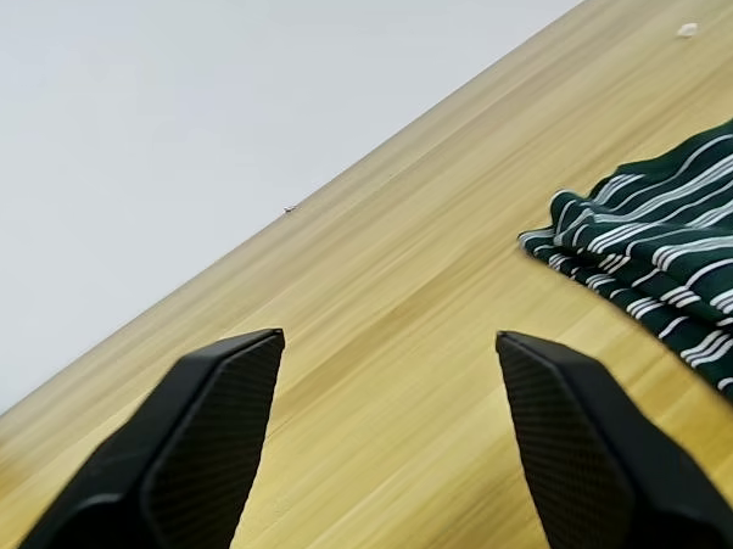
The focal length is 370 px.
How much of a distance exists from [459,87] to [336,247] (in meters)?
0.442

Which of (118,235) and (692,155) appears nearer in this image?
(692,155)

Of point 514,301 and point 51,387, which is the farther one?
point 51,387

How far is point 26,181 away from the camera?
541mm

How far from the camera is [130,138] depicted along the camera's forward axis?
563mm

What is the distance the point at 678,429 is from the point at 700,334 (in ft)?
0.169

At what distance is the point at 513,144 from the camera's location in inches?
17.62

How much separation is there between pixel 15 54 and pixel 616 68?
2.506ft

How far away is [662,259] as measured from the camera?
190 millimetres

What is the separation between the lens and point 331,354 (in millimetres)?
305

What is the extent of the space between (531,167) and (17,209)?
0.697 m

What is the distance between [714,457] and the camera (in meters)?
0.130

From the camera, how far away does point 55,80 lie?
1.704 feet

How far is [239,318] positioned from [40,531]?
1.433ft

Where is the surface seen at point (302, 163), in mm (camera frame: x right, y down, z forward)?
(-112, -193, 667)

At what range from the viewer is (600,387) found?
0.202ft

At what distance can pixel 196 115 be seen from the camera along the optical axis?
22.75 inches

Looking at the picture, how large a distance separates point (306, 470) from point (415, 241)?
243mm

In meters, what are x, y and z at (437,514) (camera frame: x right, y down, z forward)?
(0.033, 0.113, 0.165)

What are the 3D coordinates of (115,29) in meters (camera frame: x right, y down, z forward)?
(-0.336, -0.326, 0.524)

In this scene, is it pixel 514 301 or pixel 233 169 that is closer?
pixel 514 301
